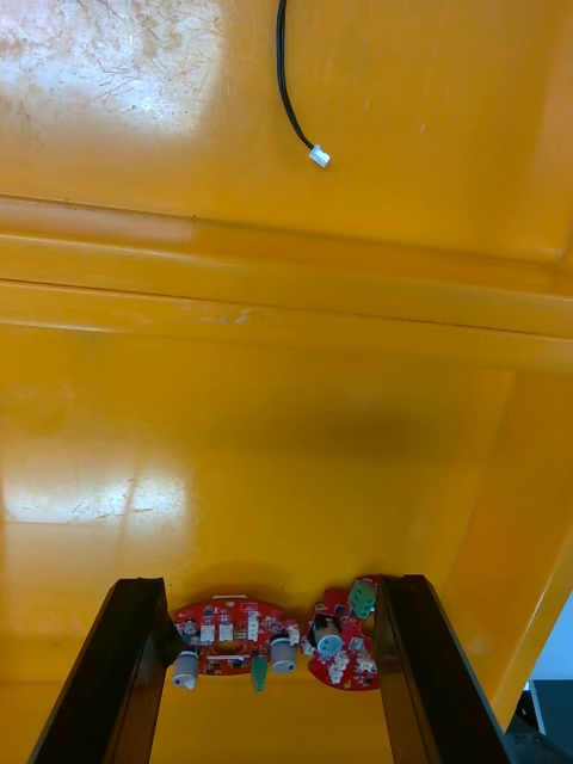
> If the silver cylindrical component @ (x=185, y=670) and the green connector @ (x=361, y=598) traded places in a tray, with the green connector moving to where the silver cylindrical component is, which way in the image would the green connector move, left or right?
left
> Going left to right through the image, is the green connector the first of the green connector and the silver cylindrical component you would count?
no
